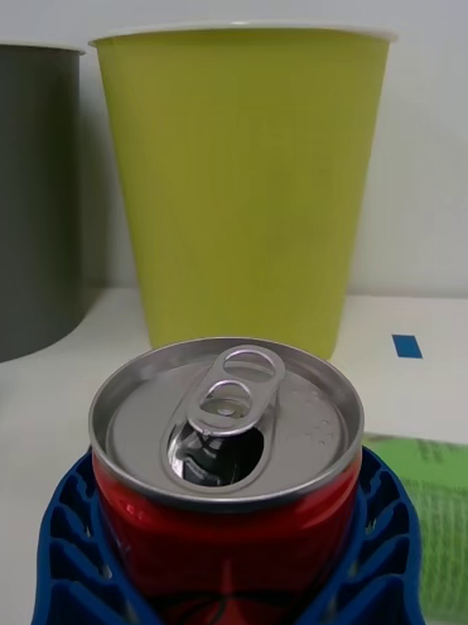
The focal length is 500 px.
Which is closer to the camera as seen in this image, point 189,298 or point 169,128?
point 169,128

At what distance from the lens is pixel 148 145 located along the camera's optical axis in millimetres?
289

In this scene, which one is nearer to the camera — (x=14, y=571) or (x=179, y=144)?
(x=14, y=571)

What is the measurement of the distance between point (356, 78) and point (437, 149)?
195 mm

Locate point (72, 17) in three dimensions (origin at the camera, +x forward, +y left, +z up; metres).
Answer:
(0.405, 0.139, 0.255)

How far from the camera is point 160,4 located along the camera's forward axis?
1.293ft

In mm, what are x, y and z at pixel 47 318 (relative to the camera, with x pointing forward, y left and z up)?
(403, 152, -5)

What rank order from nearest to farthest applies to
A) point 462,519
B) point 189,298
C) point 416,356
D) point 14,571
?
point 462,519
point 14,571
point 189,298
point 416,356

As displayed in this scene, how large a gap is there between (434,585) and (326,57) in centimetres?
24.4

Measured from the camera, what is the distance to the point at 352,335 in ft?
1.400

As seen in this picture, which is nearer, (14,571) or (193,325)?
(14,571)

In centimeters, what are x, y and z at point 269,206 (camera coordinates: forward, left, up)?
(29.2, -2.1, 6.3)

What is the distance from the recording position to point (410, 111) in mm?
417

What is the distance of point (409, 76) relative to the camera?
1.325 ft

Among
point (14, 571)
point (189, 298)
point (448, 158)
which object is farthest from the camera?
point (448, 158)

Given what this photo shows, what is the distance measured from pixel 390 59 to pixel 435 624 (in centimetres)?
39.0

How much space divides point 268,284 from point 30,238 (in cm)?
18.2

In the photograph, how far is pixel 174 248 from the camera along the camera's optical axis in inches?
12.60

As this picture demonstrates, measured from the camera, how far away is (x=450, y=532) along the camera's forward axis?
18.0cm

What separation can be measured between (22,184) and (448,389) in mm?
334

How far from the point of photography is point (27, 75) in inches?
12.30

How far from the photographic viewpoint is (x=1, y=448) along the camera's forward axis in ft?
0.981

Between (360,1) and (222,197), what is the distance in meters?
0.230
